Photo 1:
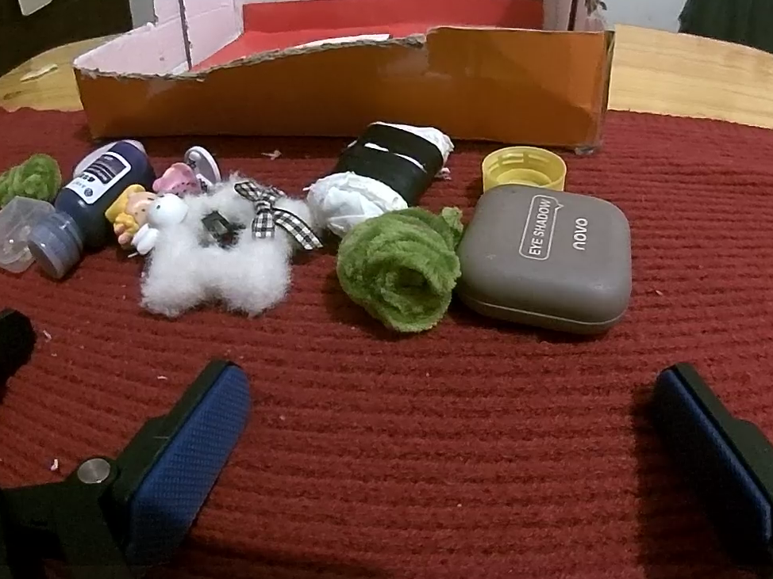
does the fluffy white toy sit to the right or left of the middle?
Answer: left
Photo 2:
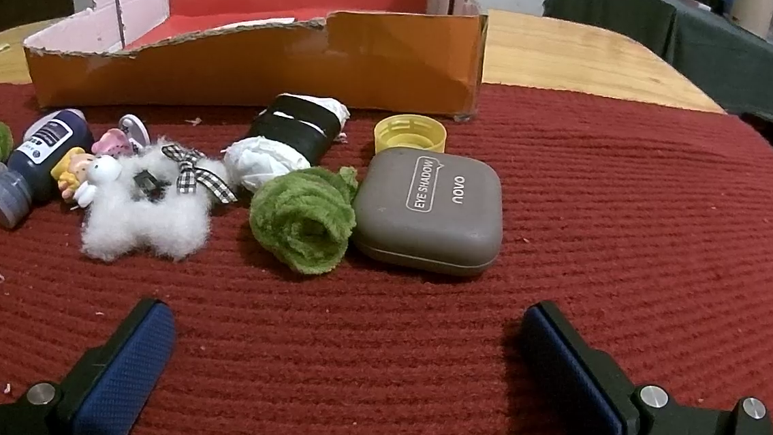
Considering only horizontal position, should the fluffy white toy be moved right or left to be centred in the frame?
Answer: right
